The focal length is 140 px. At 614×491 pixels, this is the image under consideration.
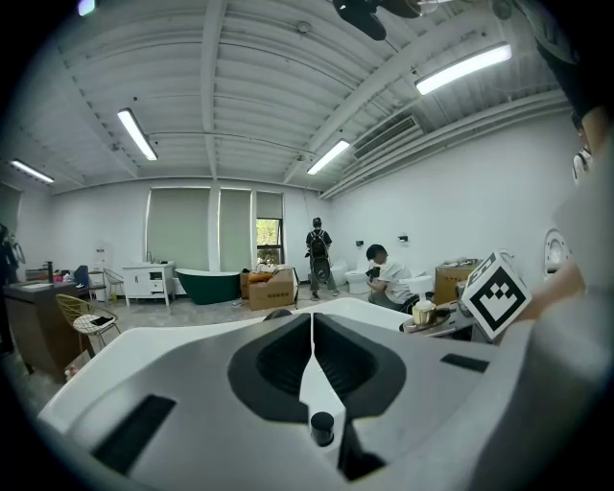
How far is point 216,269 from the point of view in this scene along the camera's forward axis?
9.383ft

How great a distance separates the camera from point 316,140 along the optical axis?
2.015 meters

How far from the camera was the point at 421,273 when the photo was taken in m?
1.842

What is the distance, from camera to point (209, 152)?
192.6 cm

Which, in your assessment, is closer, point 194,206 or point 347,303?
point 347,303

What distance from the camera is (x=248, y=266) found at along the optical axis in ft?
10.807

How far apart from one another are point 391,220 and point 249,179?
317.5 centimetres

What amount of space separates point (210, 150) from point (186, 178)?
136.5 cm

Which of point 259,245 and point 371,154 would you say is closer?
point 371,154

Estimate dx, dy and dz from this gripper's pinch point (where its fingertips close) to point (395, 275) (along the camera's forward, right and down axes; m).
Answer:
(1.318, 0.936, 0.292)

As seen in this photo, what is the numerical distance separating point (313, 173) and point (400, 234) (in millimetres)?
2094

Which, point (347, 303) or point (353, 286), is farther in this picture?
point (353, 286)

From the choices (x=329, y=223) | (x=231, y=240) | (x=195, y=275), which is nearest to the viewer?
(x=195, y=275)

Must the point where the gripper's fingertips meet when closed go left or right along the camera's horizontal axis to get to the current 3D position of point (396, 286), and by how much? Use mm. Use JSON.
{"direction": "right", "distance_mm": 938}

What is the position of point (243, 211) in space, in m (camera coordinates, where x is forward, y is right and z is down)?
(3.241, -1.572, -0.782)

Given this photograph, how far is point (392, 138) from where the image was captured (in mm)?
1747

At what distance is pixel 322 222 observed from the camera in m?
4.099

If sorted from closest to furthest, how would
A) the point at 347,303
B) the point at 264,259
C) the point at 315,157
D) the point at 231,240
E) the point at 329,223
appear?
the point at 347,303
the point at 315,157
the point at 231,240
the point at 264,259
the point at 329,223

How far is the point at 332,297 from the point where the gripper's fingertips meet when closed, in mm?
2725

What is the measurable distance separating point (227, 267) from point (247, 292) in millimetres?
964

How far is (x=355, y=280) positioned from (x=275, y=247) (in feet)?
6.967

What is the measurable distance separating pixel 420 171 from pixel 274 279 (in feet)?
10.226

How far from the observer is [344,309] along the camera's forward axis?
0.957 m

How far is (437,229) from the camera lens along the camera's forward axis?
188.7 cm

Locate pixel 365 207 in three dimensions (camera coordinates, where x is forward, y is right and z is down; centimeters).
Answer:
(318.6, 129.4, -84.9)

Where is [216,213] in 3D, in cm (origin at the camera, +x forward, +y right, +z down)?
(291.0, -209.0, -69.5)

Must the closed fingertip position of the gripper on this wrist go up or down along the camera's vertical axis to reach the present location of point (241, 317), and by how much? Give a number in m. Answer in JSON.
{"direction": "down", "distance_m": 1.002}
